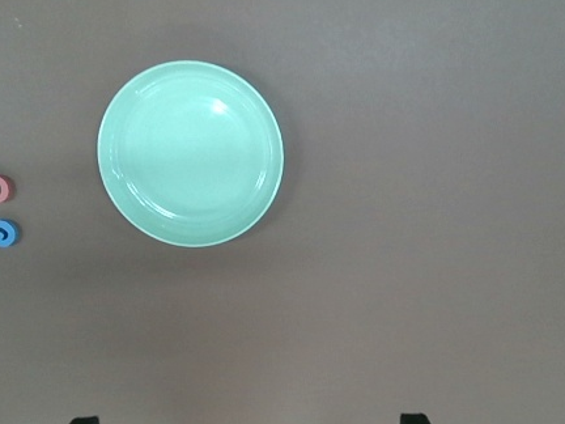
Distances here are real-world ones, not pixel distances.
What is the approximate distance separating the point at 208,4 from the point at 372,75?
187 millimetres

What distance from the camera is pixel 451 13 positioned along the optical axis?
541mm

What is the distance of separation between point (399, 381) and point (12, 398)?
49.8 cm

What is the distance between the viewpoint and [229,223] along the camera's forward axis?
57.6 centimetres

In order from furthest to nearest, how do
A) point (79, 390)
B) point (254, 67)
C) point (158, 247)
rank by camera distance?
1. point (79, 390)
2. point (158, 247)
3. point (254, 67)

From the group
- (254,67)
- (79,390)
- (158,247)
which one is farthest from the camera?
(79,390)

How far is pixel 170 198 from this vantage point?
576 millimetres

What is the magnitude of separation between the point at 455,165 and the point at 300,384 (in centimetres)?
32.9

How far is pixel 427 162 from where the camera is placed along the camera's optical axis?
57.6 cm

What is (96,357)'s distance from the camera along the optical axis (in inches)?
24.58

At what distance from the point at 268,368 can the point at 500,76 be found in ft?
1.428

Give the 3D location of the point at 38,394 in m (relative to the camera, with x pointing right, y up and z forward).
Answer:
(-0.313, -0.234, 0.635)

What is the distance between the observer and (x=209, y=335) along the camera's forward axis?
62.0 centimetres

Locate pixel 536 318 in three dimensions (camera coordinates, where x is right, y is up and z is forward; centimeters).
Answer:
(31.7, -13.3, 62.0)

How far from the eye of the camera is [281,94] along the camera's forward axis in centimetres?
55.8

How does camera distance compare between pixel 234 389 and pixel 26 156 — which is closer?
pixel 26 156

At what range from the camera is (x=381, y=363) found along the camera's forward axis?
24.83 inches

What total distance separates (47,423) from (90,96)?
423 mm

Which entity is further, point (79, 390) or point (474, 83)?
point (79, 390)

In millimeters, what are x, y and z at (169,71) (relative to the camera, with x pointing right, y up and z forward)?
(-117, 146, 533)

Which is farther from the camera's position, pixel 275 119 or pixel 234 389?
pixel 234 389

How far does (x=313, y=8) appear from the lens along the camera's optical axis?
53.9 centimetres

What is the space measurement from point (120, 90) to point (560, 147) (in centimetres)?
48.6
